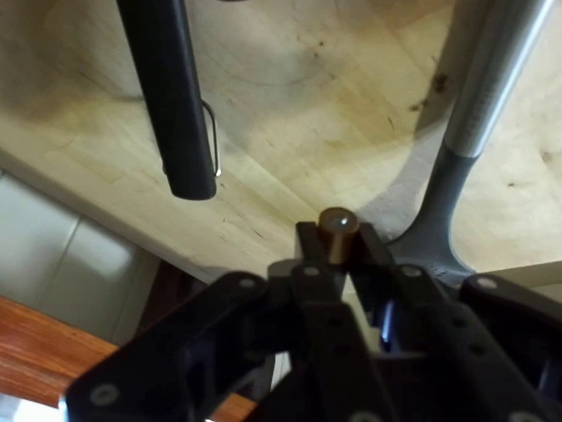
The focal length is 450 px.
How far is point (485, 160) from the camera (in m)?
0.247
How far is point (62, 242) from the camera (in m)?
0.427
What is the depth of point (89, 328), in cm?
42.8
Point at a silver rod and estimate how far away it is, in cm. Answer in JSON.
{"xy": [469, 129], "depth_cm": 20.0}
